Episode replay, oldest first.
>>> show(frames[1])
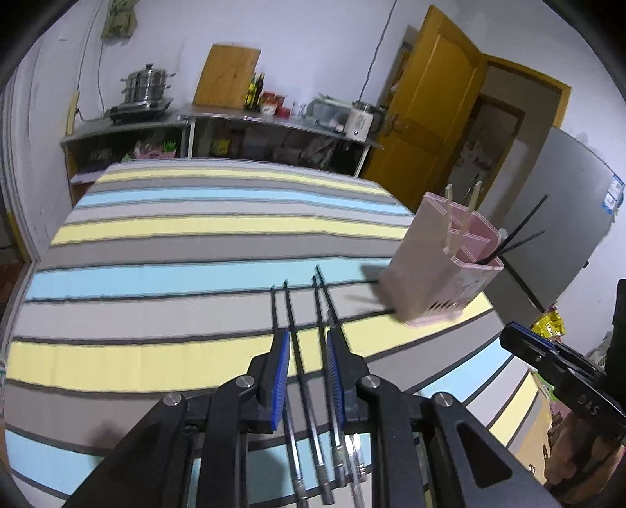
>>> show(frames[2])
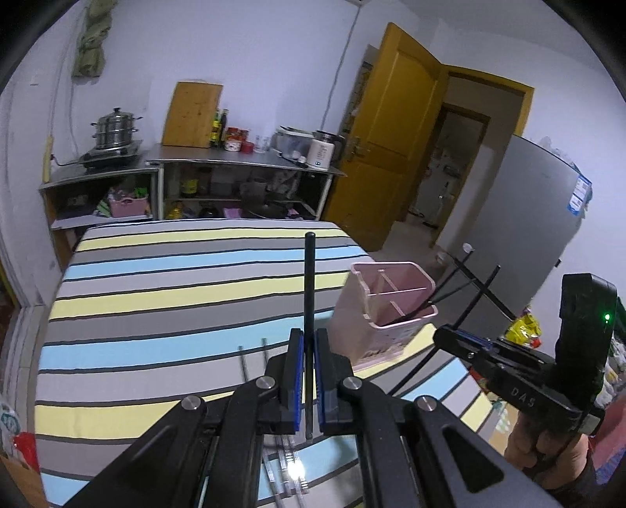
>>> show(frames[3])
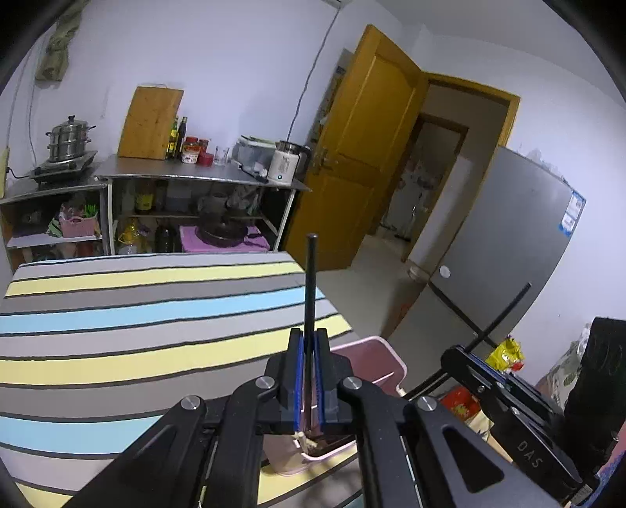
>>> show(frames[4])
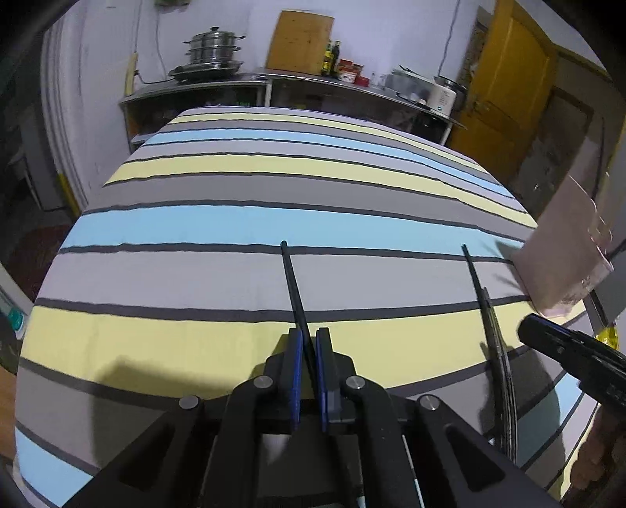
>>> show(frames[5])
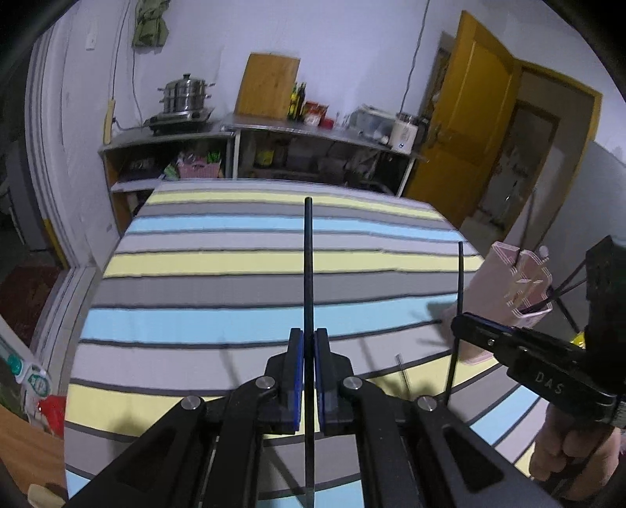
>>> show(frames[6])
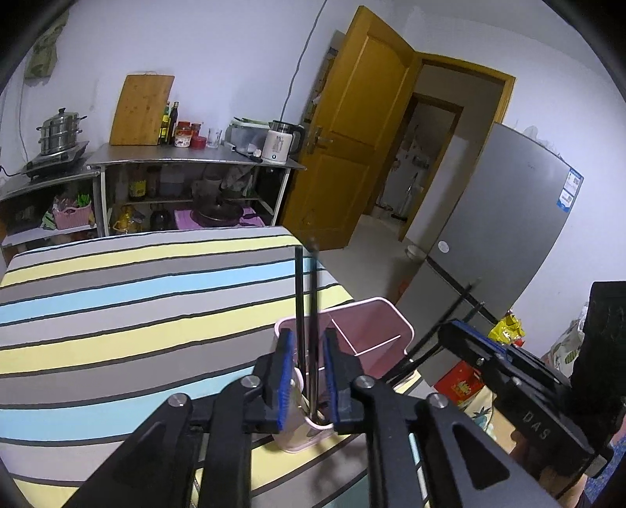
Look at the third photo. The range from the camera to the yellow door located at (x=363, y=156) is 1559 millimeters.
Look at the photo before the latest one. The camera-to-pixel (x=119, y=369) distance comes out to 176 millimeters.
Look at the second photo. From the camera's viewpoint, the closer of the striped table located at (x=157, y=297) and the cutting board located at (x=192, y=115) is the striped table.
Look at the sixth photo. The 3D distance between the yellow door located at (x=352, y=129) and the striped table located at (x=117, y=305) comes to 1661 millimeters.
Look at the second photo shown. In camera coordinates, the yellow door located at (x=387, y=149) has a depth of 1599 millimeters.
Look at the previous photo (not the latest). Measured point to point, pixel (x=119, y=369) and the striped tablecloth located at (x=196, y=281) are 150 millimeters apart.
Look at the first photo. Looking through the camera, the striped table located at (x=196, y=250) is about 278 millimeters away.
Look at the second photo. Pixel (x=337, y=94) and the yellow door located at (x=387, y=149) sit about 592 millimeters from each other.
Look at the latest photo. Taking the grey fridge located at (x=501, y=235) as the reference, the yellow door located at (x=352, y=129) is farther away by 657 millimeters.
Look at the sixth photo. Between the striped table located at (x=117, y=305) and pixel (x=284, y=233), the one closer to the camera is the striped table located at (x=117, y=305).
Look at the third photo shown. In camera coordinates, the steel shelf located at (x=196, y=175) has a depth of 1003 millimeters.
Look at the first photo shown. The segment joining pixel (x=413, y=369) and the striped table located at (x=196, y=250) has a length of 298 millimeters.
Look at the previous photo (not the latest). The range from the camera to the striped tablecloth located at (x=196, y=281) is 285 millimeters.
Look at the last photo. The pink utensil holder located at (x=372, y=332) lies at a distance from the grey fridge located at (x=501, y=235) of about 915 millimeters.
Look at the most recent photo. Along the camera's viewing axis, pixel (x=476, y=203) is 849 millimeters out.
